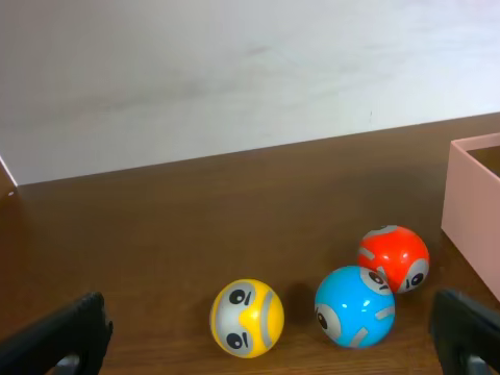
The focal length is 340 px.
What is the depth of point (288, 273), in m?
0.341
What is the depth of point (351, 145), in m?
0.579
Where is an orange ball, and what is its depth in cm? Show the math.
Pixel: (393, 253)
Opposite edges: (367, 233), (425, 278)
Size in pixels = √((425 − 367)² + (278 − 233)²) = 73 px
True size ≈ 5.9 cm
Depth = focal length × true size / size in pixels = 340 × 5.9 / 73 = 27.5 cm
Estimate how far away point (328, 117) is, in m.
0.607
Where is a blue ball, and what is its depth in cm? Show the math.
Pixel: (353, 306)
Opposite edges: (354, 266), (354, 347)
Size in pixels = 347 − 266 = 81 px
True size ≈ 5.7 cm
Depth = focal length × true size / size in pixels = 340 × 5.7 / 81 = 23.9 cm
